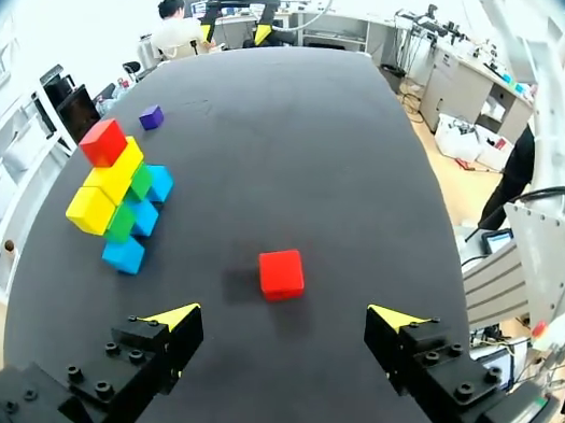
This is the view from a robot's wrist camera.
Prompt: closer to camera: pixel 257,123 or the loose red cube at 282,272?
Response: loose red cube at 282,272

Prompt: how far away is pixel 396,181 from the camera in this shot
Report lengths in cm. A rough figure will do.
Response: 25

Prompt: Tell me how far into the scene pixel 366,101 sits, measured from the camera. Report lengths in cm. A rough figure will do.
Response: 36

